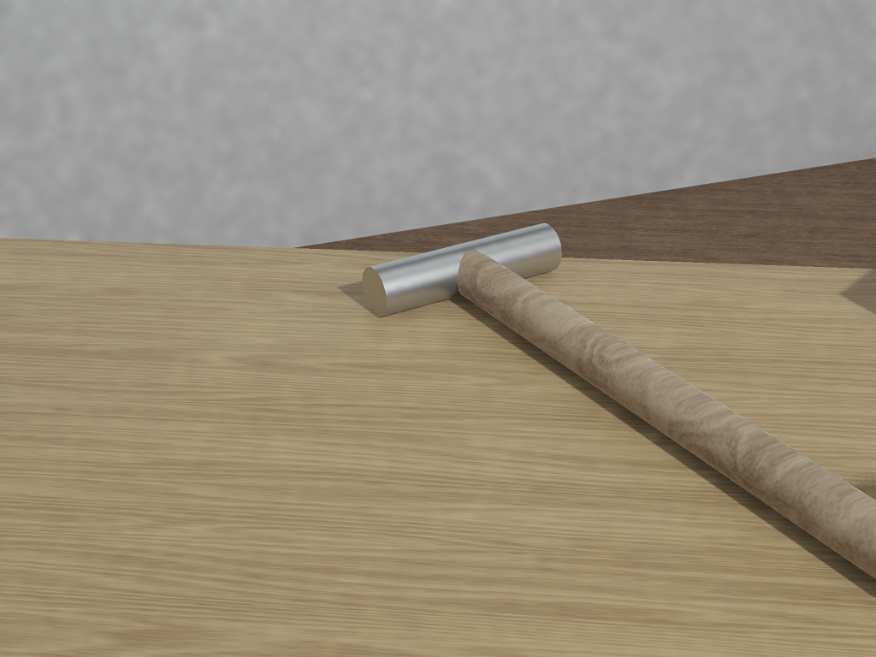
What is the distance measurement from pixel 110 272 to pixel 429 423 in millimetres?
248

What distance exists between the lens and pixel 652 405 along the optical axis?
62.0cm

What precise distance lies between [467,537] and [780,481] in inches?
4.95

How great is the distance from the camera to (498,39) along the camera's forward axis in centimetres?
303.7

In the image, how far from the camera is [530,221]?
10.474ft

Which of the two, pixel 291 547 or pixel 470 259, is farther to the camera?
pixel 470 259

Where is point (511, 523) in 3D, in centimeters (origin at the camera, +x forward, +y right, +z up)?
(57.1, 3.0, -7.9)

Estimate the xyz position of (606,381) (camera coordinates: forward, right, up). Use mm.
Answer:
(646, 77, -24)

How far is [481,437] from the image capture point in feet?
2.068

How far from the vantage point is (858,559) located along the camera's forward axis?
1.734 feet

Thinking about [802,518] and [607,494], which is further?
[607,494]

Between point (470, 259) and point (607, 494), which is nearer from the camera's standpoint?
point (607, 494)

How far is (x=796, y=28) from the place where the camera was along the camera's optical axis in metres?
3.293

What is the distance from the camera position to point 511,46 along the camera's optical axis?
3.055m

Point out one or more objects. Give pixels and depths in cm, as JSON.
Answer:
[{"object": "hammer", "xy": [630, 379], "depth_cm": 63.4}]

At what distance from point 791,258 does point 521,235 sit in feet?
7.651

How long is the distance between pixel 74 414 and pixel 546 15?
2536 millimetres

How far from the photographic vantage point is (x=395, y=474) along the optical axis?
0.604 metres
